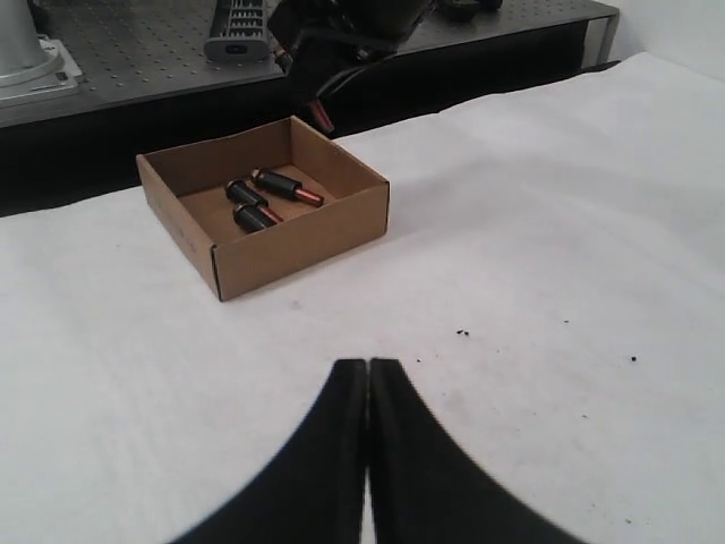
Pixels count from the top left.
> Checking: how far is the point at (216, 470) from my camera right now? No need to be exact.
11 inches
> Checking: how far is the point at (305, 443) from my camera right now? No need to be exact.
3 inches
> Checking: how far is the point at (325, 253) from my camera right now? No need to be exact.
16 inches
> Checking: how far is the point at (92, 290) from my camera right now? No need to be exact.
15 inches
